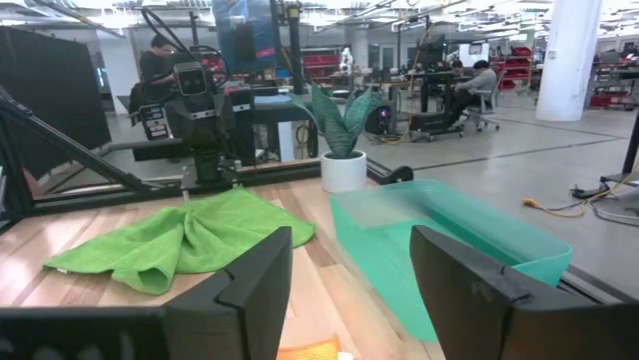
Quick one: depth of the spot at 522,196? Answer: Around 281.3 cm.
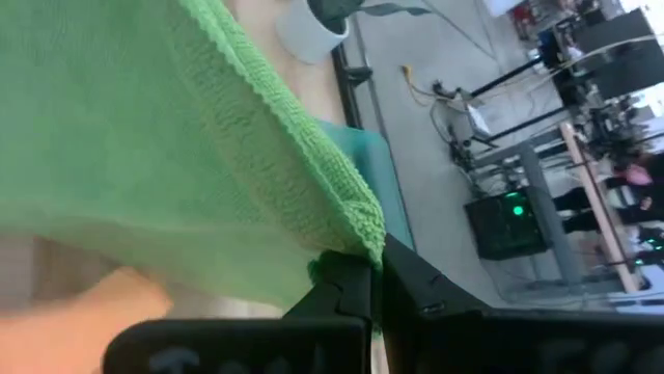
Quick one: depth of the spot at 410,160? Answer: Around 251.5 cm.
